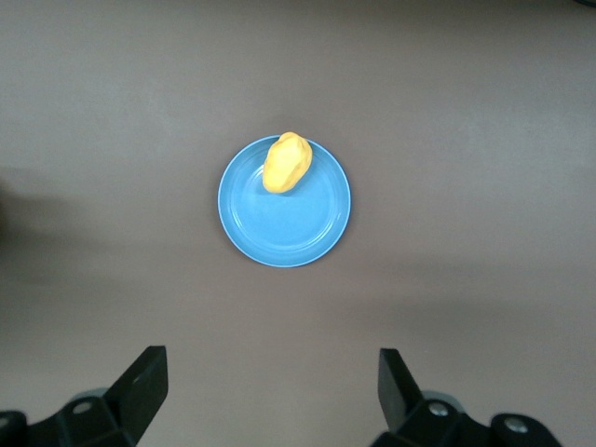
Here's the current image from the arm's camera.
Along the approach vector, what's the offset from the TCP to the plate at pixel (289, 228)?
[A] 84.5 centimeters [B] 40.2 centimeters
[B]
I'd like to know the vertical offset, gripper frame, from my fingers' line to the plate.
0.8 centimeters up
